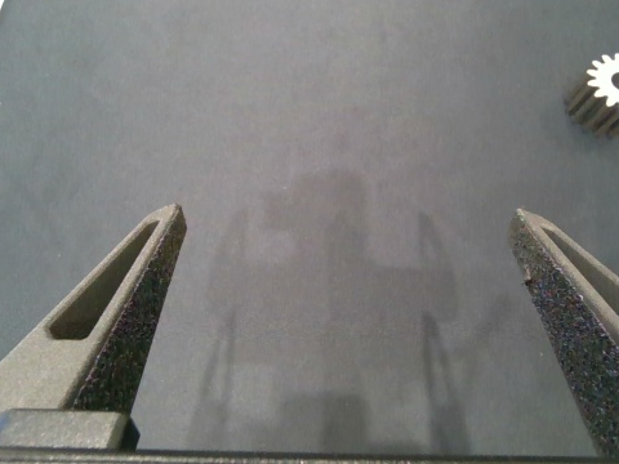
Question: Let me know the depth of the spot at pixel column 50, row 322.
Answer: 0.078 m

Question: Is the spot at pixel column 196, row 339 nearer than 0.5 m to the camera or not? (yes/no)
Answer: yes

